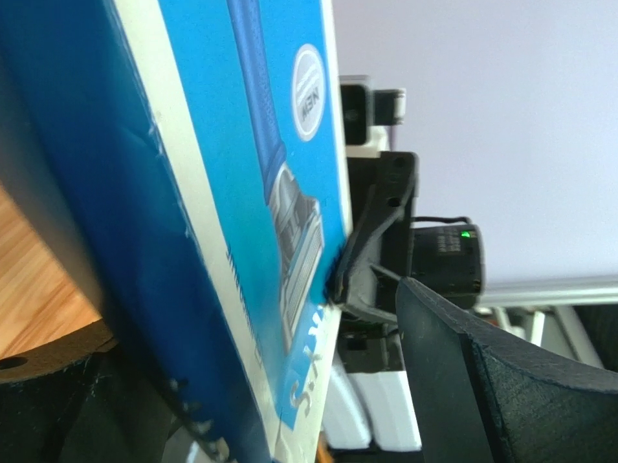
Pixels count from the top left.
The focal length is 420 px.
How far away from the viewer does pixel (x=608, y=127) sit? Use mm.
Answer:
~561 mm
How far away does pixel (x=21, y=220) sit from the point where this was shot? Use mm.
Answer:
~249 mm
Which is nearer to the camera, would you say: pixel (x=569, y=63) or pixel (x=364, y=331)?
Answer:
pixel (x=364, y=331)
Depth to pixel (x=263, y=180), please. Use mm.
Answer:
~106 mm
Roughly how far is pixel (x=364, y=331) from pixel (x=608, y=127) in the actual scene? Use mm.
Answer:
~473 mm
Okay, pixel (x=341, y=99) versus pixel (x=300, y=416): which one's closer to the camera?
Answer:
pixel (x=300, y=416)
